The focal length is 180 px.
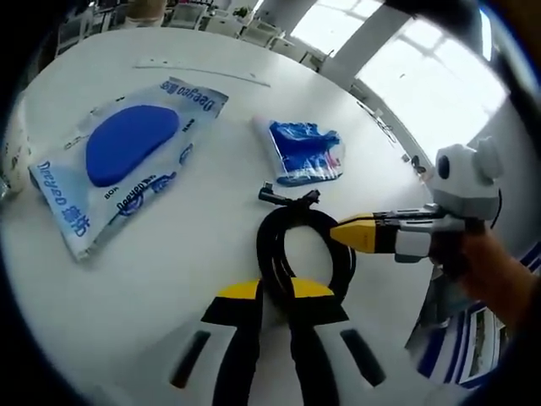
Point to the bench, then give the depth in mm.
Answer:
[211, 211], 134 mm

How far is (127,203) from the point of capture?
0.091m

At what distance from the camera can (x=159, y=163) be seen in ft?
0.401

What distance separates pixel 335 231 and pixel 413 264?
0.291m

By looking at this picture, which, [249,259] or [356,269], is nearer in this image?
[249,259]

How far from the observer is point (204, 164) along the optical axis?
5.99 inches

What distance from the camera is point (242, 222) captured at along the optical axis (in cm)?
14.3

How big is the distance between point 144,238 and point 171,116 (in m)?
0.125

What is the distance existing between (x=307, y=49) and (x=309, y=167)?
3517 millimetres

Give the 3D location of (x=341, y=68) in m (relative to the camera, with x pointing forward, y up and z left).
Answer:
(1.077, 1.075, -0.541)

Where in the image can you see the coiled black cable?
(297, 245)

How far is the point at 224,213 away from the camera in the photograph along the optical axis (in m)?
0.139

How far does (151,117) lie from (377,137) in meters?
0.821

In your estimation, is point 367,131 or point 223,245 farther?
point 367,131

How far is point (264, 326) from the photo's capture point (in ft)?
0.348

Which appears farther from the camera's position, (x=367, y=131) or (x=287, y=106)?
(x=367, y=131)

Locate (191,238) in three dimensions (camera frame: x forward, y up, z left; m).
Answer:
(0.115, -0.027, 0.060)

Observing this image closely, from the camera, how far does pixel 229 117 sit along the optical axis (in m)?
0.206

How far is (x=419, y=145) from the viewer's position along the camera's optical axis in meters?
1.518
